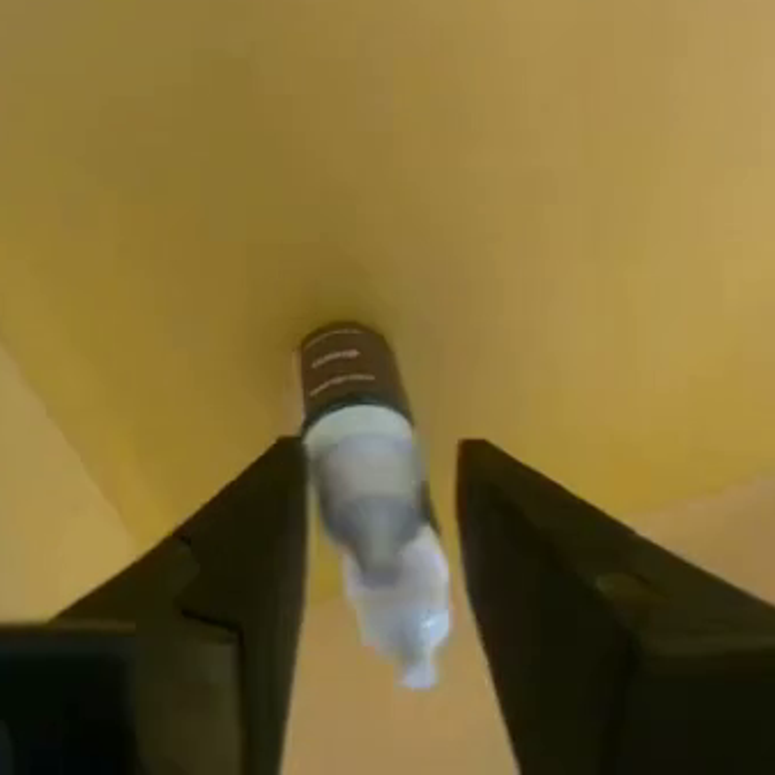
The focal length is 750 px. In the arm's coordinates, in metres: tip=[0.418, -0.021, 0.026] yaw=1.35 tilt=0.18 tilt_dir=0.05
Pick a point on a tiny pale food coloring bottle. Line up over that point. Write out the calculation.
Tiny pale food coloring bottle: pixel (378, 532)
Where the gripper would land: (389, 487)
Error right in the image ≈ -0.003 m
Error up in the image ≈ 0.004 m
Image right, in the arm's axes = (cos(yaw), sin(yaw)) = (cos(1.35), sin(1.35)) = (0.219, 0.976)
Image up, in the arm's axes = (-sin(yaw), cos(yaw)) = (-0.976, 0.219)
Move = error right × image right + error up × image up = -0.003 × (0.219, 0.976) + 0.004 × (-0.976, 0.219) = (-0.005, -0.002) m
New position = tip + move = (0.418, -0.021) + (-0.005, -0.002) = (0.413, -0.023) m
Distance to move = √((-0.005)² + (-0.002)²) = 0.005 m
Already lined up (within 0.02 m)? 0.005 < 0.02, so yes
